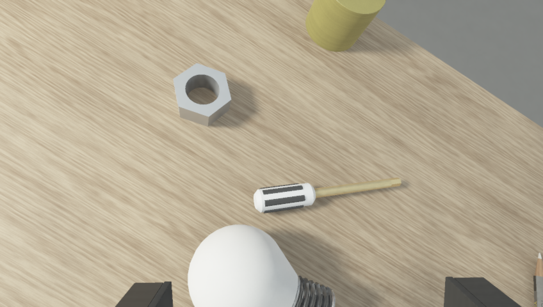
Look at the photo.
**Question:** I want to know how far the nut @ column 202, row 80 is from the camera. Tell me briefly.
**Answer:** The camera is 23.4 cm from the nut @ column 202, row 80.

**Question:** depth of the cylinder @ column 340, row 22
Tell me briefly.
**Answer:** That's 24.9 cm.

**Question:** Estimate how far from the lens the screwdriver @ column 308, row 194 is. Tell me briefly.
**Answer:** Around 22.1 cm.

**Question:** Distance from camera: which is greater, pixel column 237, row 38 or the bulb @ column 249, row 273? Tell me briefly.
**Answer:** Pixel column 237, row 38 lies farther out.

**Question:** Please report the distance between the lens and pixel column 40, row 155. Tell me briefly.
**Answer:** Somewhere near 20.3 cm.

